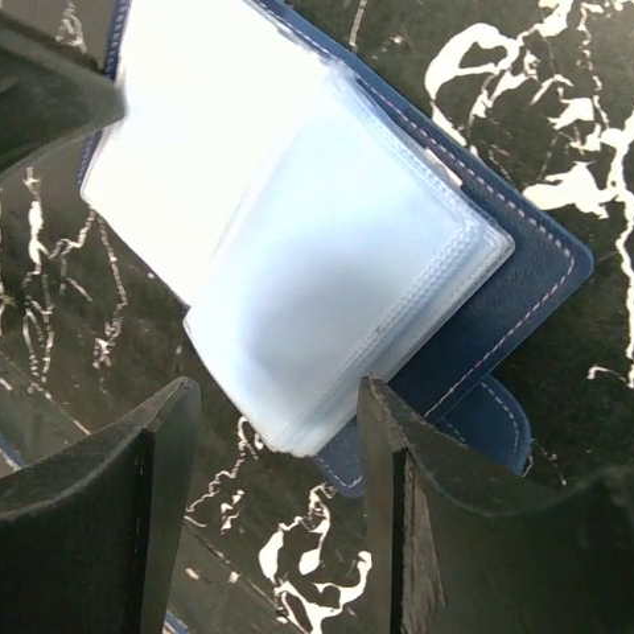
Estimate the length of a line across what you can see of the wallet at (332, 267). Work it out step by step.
True span ≈ 16.2 cm
Opposite edges: (124, 95), (529, 430)
Span in the image = √((529 - 124)² + (430 - 95)²) = 526 px
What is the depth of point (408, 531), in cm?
8.2
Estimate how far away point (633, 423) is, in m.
0.14
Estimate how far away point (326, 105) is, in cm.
14.8
